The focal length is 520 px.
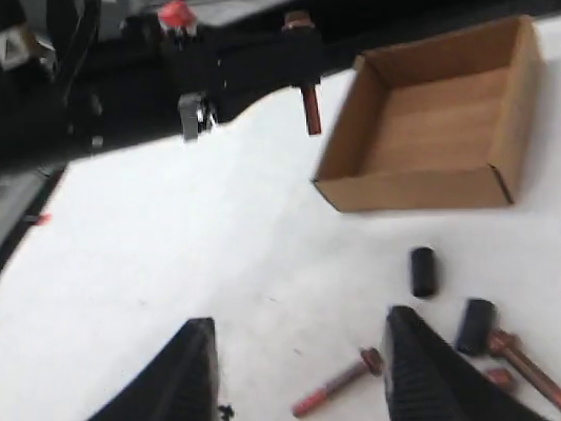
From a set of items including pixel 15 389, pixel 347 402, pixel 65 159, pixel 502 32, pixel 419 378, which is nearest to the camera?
pixel 419 378

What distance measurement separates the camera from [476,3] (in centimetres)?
52.0

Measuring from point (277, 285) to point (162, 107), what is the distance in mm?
196

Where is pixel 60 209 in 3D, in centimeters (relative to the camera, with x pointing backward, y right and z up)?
(-71.4, -29.8, 0.1)

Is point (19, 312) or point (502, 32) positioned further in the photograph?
point (19, 312)

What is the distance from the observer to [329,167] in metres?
0.441

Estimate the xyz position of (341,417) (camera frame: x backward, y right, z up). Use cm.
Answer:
(-34.2, 4.0, -13.5)

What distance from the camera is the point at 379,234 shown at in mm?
409

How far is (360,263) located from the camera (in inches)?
15.88

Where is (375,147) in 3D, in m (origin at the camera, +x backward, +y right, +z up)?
(-0.473, 0.087, 0.058)

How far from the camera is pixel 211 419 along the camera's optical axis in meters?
0.118

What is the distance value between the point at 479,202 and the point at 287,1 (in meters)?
0.403

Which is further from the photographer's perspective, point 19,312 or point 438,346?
point 19,312

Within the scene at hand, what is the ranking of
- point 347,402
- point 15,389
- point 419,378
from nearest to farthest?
point 419,378 → point 347,402 → point 15,389

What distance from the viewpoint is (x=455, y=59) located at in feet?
1.494

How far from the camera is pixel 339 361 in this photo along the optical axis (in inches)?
14.40

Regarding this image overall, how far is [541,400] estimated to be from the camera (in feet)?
0.931

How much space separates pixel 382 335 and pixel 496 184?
0.128m

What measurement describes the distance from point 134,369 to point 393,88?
1.168 ft

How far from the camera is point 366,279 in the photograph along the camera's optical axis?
39.2 cm

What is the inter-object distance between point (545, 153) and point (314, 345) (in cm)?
21.9

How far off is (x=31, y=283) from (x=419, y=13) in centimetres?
55.6

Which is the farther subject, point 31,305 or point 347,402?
point 31,305
